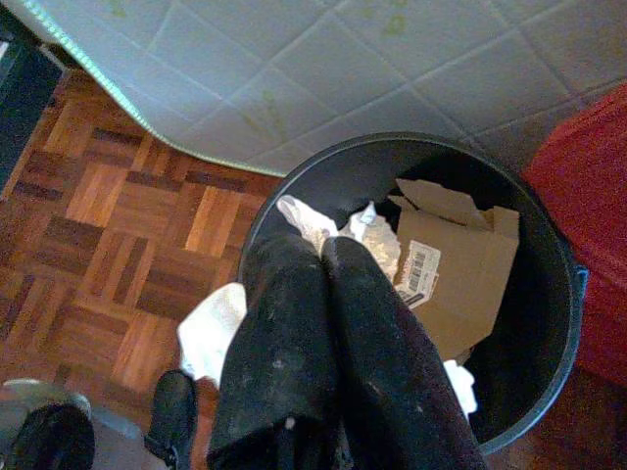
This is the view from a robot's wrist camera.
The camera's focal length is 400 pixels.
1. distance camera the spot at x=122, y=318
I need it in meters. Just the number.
0.648
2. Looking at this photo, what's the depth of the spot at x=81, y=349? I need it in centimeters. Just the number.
64.5
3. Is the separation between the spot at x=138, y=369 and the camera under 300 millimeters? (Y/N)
N
